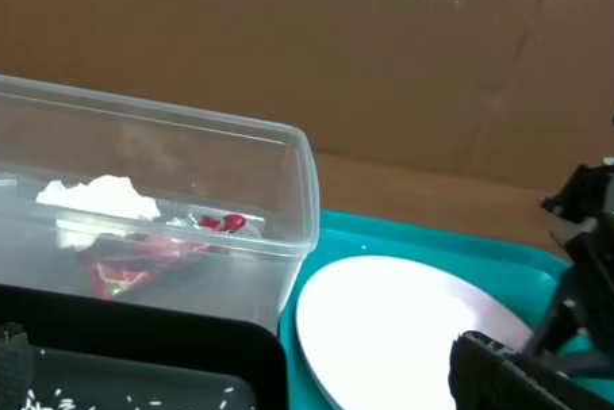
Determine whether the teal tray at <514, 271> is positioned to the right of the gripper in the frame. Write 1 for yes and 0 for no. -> 1
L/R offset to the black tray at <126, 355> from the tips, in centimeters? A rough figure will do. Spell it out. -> Seven centimetres left
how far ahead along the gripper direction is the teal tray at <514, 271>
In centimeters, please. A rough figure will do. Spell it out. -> Twenty-nine centimetres
